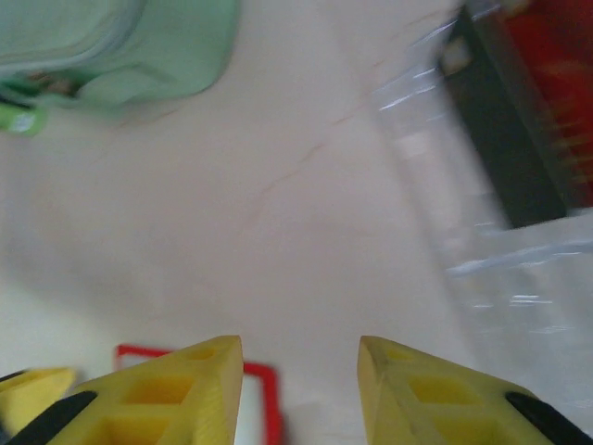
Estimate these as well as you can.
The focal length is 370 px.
If the mint case @ (x=111, y=42) were picked up and set down at the green roll @ (x=18, y=119), it would have traveled across the image to the left.
Moving the cards @ (x=533, y=102) over to the green roll @ (x=18, y=119) requires a horizontal shift in the frame to the left.
the depth move for the cards @ (x=533, y=102) to reach the mint case @ (x=111, y=42), relative to the camera, is farther
depth from camera, the cards @ (x=533, y=102) vs the green roll @ (x=18, y=119): closer
